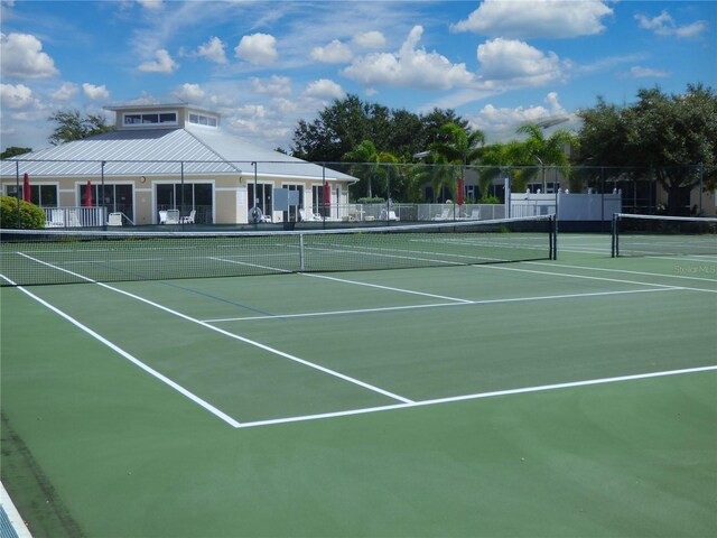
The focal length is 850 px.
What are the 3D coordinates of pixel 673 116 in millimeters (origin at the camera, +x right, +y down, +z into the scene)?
(14360, -6963, 38719)

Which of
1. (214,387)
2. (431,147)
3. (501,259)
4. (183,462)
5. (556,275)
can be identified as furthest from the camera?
(431,147)

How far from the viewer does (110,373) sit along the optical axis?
27.2 ft

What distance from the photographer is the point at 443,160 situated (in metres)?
54.4

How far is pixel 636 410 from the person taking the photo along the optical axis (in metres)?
6.77

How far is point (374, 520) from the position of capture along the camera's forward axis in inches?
179

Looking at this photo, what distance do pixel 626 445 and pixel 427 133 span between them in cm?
7336

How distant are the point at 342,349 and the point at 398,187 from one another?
95.2ft

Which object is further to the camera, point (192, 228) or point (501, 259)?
point (192, 228)

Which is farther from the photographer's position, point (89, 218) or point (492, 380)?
point (89, 218)

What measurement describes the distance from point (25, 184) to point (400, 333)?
2797 cm

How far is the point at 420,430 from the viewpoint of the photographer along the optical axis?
624 centimetres

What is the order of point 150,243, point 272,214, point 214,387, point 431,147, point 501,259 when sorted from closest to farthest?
point 214,387 < point 501,259 < point 150,243 < point 272,214 < point 431,147

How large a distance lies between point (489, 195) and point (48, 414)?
1537 inches

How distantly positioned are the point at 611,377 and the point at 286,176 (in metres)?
34.1

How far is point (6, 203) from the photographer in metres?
29.8

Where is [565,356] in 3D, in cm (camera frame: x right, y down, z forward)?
(217, 93, 895)

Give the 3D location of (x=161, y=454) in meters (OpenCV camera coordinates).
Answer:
(-1.32, 1.25, 5.71)

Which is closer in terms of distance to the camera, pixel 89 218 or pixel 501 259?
pixel 501 259

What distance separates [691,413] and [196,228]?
28.0m

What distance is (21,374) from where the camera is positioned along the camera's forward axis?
8.24 m

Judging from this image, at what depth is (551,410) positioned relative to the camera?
6773 millimetres

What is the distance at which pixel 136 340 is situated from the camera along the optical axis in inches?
398
